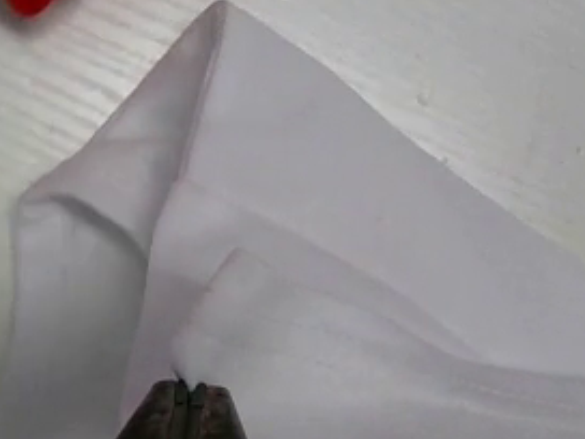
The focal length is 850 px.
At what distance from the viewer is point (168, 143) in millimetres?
228

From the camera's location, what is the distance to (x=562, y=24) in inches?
10.18

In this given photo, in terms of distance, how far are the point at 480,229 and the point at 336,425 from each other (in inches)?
2.80

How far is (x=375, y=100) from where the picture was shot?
24.5 centimetres

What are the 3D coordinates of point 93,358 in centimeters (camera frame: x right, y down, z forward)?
(-5.4, 3.8, 22.6)

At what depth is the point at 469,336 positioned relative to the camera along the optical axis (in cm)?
24.8

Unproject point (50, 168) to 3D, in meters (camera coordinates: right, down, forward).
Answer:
(-0.065, -0.013, 0.225)

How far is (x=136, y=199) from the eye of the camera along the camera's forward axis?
0.734ft

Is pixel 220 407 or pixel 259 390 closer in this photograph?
pixel 220 407

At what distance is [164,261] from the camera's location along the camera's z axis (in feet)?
0.74

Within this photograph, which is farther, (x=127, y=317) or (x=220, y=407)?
(x=127, y=317)

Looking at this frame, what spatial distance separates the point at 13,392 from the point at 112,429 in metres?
0.03

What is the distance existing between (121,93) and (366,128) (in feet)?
0.23

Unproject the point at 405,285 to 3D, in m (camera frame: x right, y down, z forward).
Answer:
(0.032, 0.019, 0.244)

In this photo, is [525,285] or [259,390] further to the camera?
[525,285]

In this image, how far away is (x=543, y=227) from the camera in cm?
25.6

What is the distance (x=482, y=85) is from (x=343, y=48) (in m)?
0.04

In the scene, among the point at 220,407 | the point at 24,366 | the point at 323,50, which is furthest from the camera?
the point at 323,50

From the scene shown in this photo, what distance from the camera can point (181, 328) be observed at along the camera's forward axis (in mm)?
222

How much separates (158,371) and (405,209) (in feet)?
0.27

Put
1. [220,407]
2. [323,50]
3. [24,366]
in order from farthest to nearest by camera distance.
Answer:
[323,50]
[24,366]
[220,407]

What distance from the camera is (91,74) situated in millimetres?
228

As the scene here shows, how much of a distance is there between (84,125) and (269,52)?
0.178 feet
